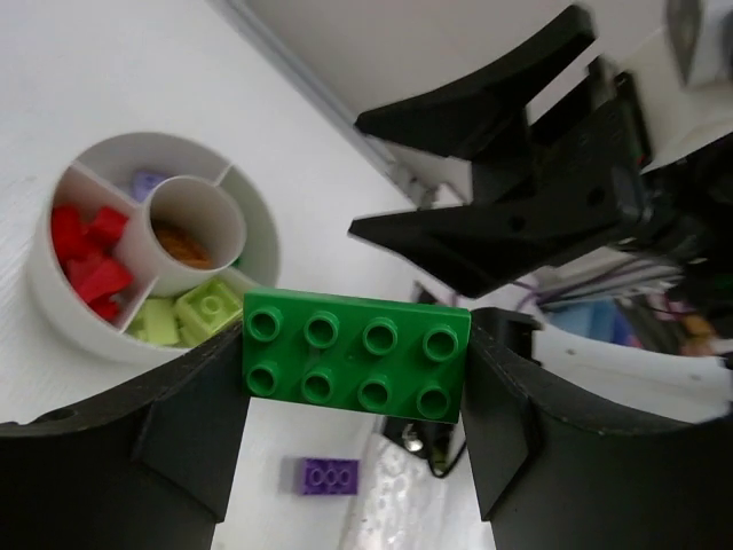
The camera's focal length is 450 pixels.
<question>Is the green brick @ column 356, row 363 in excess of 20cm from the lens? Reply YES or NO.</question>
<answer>NO.</answer>
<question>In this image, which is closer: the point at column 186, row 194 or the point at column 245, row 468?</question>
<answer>point at column 186, row 194</answer>
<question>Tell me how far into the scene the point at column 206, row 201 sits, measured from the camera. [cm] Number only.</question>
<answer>29.4</answer>
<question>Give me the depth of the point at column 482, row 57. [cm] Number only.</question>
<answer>53.2</answer>
